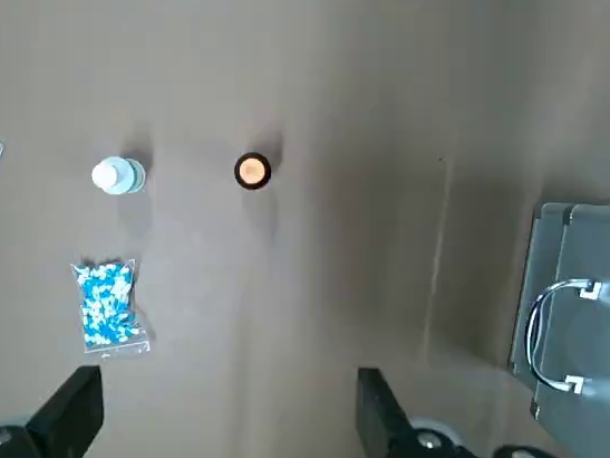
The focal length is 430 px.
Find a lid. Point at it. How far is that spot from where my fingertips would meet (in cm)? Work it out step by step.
Where the fingertips would meet: at (232, 374), depth ≈ 15.6 cm
Lid: at (564, 328), depth ≈ 45.3 cm
Ahead = object depth - fingertip depth = 45.3 - 15.6 = 29.7 cm
Right of the fingertips ≈ 33.6 cm
Down from the fingertips ≈ 5.0 cm
Total distance = √(ahead² + right² + down²) = √(29.7² + 33.6² + 5.0²) = 45.1 cm
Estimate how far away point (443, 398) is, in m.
0.62
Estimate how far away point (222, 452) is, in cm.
64.0
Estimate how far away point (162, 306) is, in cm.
61.7
